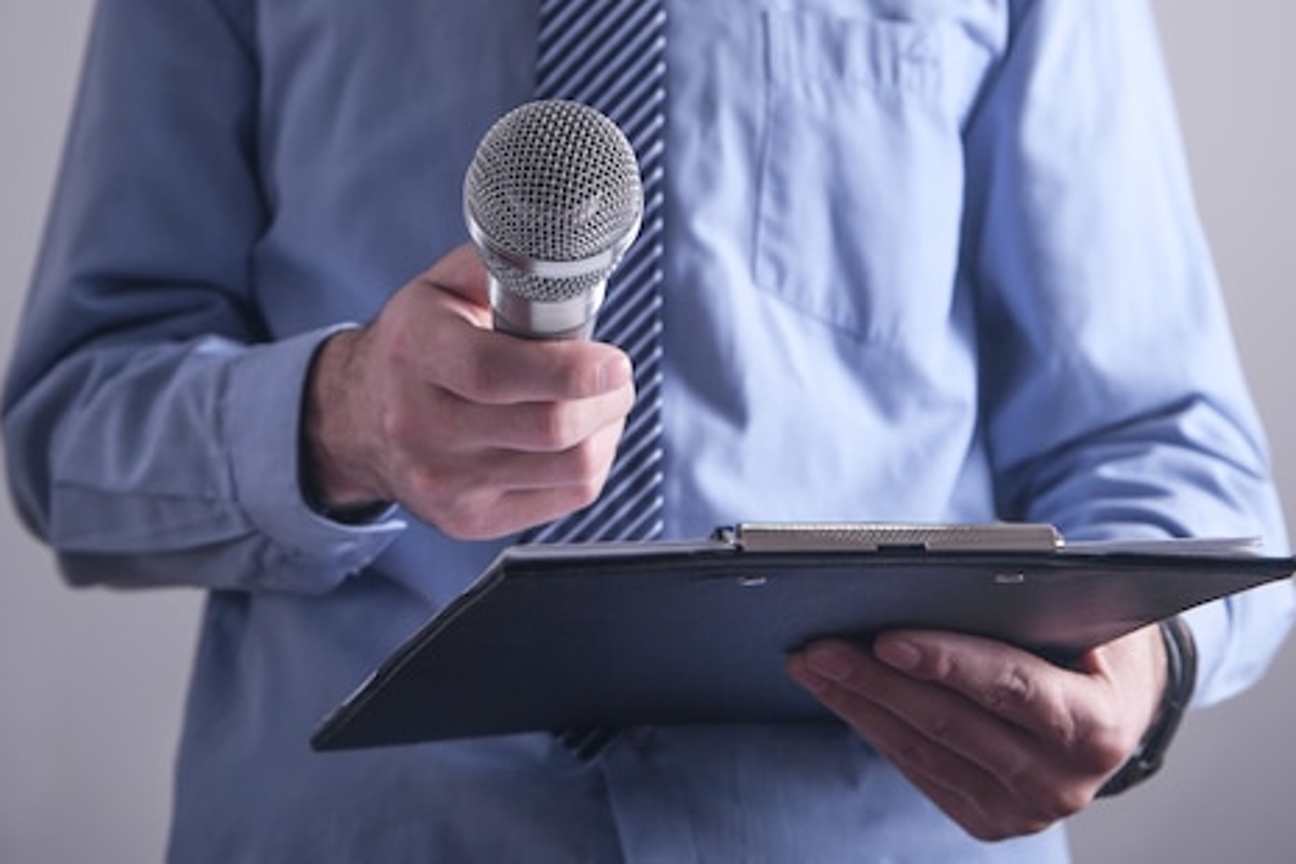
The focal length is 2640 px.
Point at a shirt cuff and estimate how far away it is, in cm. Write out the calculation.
Location: (280, 469)
Endpoints: (249, 349), (327, 589)
Apparent span = sqrt((327 - 249)**2 + (589 - 349)**2) = 252 px
True span ~ 9.3 cm
Distance from the camera = focal length * true span / apparent span = 2640 * 9.3 / 252 = 97.4 cm
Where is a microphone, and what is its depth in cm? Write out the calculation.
Location: (553, 216)
Endpoints: (542, 338), (561, 101)
Apparent span = sqrt((561 - 542)**2 + (338 - 101)**2) = 238 px
True span ~ 6.8 cm
Distance from the camera = focal length * true span / apparent span = 2640 * 6.8 / 238 = 75.4 cm
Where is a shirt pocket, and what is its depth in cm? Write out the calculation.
Location: (859, 171)
Endpoints: (854, 20), (868, 338)
Apparent span = sqrt((868 - 854)**2 + (338 - 20)**2) = 318 px
True span ~ 12.5 cm
Distance from the camera = focal length * true span / apparent span = 2640 * 12.5 / 318 = 103.8 cm
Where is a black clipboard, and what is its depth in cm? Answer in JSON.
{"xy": [756, 617], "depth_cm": 82.0}
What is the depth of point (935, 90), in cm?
105.2
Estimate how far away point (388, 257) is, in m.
1.033
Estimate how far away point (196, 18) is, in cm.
108.8
